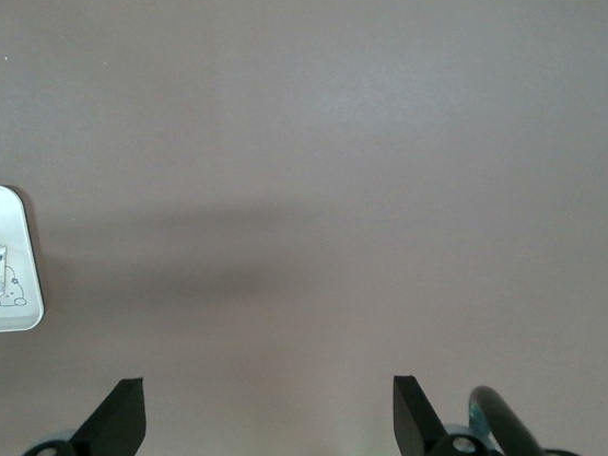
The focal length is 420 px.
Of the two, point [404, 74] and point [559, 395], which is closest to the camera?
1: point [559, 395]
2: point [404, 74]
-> 2
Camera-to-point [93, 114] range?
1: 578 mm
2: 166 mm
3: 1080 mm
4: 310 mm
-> 1
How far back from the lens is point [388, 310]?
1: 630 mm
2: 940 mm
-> 1
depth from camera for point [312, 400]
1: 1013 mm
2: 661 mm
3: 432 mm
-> 2
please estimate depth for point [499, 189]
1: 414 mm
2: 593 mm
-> 2
